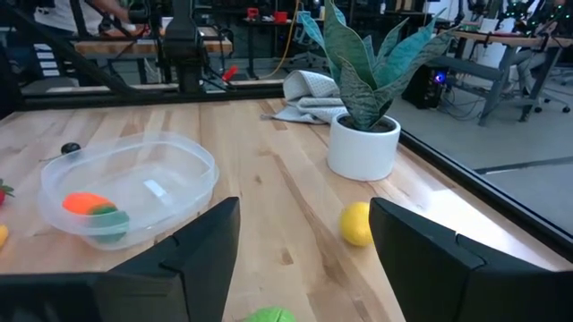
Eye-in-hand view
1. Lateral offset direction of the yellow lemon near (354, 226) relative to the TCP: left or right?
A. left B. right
B. right
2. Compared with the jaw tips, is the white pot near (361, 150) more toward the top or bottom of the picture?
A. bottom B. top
B. top
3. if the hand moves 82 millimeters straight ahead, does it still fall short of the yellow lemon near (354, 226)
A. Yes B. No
A. Yes
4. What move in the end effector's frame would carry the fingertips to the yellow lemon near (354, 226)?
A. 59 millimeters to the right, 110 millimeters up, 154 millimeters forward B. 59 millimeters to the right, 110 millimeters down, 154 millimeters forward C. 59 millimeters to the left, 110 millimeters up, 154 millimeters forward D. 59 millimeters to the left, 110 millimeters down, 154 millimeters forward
B. 59 millimeters to the right, 110 millimeters down, 154 millimeters forward
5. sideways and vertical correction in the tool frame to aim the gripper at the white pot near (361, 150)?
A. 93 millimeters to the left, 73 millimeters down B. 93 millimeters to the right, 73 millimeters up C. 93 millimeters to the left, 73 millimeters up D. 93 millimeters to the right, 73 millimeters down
D. 93 millimeters to the right, 73 millimeters down
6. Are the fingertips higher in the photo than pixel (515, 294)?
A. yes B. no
A. yes
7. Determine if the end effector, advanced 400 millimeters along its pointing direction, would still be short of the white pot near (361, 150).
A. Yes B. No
B. No
